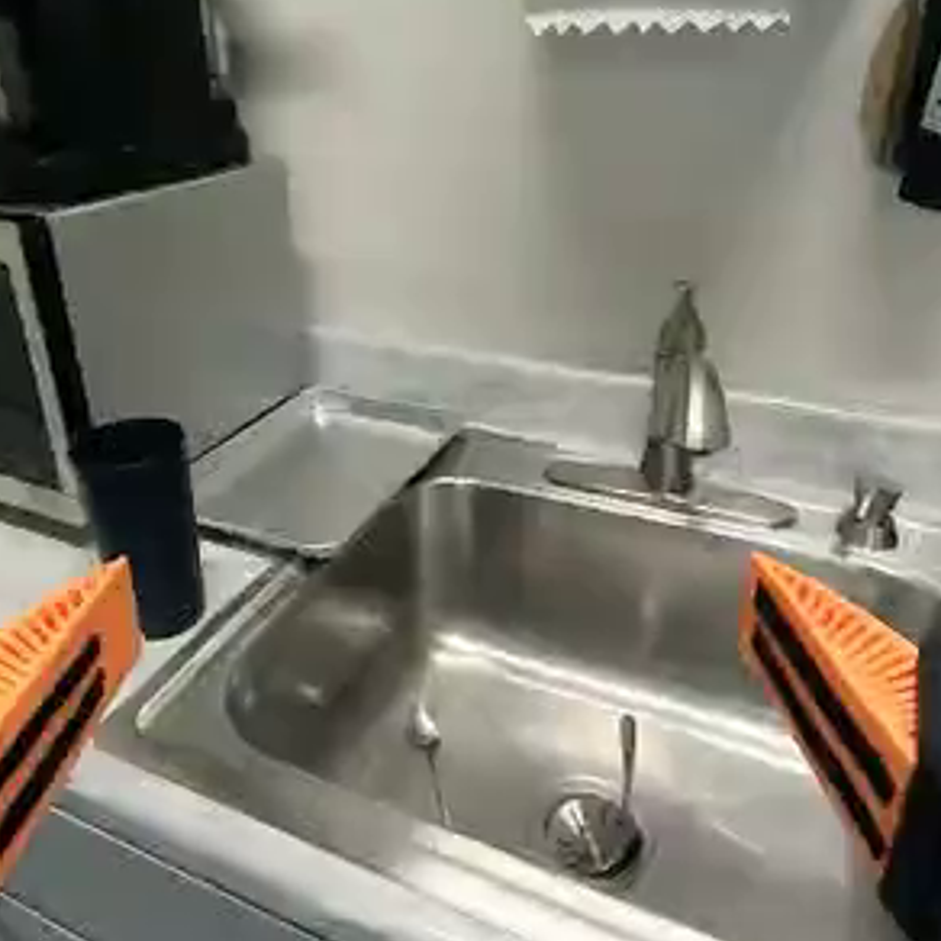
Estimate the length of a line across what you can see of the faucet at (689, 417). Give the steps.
Physical span ~ 17.0 cm
Endpoints: (679, 493), (702, 320)
Apparent span = sqrt((702 - 679)**2 + (493 - 320)**2) = 175 px
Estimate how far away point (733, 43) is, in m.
0.691
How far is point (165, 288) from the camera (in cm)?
71.2
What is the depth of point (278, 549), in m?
0.695
